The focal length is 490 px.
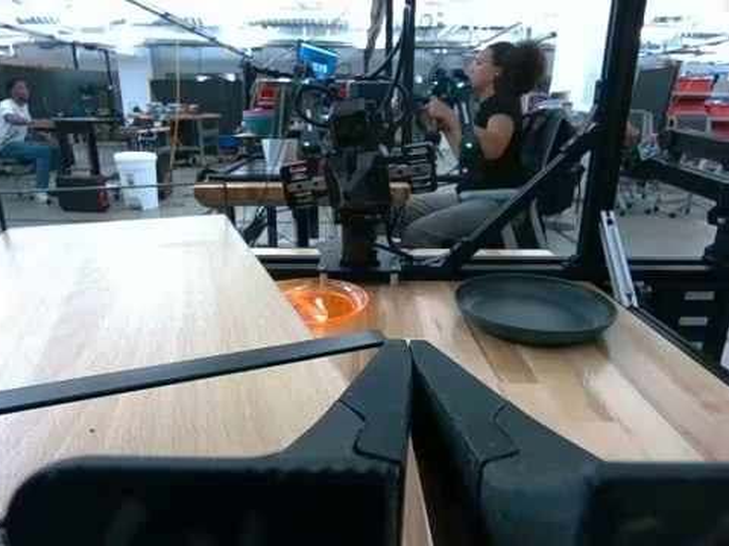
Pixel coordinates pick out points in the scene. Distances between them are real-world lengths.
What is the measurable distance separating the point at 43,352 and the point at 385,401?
210 millimetres

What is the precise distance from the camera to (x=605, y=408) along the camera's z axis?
44.4 centimetres

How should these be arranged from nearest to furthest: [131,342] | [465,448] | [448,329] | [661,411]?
[465,448] < [131,342] < [661,411] < [448,329]

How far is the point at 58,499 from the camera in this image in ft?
0.112

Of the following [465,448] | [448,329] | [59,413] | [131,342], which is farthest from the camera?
[448,329]

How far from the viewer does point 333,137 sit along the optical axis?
0.594 metres

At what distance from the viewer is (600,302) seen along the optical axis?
64.7 cm

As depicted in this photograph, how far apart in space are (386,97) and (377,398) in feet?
2.035

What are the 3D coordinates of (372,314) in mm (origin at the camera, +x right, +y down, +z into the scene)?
(11, 55, 649)

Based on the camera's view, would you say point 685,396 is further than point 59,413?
Yes

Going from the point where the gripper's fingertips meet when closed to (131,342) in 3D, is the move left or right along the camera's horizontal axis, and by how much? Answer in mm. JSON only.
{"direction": "left", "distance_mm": 122}

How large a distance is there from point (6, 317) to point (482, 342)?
0.461m

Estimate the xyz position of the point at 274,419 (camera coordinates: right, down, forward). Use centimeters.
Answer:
(-3.2, 5.2, 17.5)

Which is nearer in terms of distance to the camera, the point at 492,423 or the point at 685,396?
the point at 492,423

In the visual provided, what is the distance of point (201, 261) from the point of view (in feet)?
1.177

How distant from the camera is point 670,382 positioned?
0.488 meters

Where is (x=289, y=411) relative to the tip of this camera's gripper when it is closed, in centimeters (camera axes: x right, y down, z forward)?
(-3.8, 3.1, 7.0)

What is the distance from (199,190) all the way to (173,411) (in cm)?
171.4

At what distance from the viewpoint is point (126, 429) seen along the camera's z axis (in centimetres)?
16.8

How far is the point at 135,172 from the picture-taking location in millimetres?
5346

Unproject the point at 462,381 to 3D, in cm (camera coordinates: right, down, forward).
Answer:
(1.6, 1.8, 8.1)

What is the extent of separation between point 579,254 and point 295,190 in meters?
0.450

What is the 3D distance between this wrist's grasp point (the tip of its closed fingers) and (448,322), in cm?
53.1

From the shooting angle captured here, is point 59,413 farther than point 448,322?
No

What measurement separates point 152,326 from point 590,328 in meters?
0.482

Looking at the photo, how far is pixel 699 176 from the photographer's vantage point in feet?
2.417

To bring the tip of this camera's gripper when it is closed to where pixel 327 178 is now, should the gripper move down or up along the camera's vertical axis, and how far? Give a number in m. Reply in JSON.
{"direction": "up", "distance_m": 0.135}
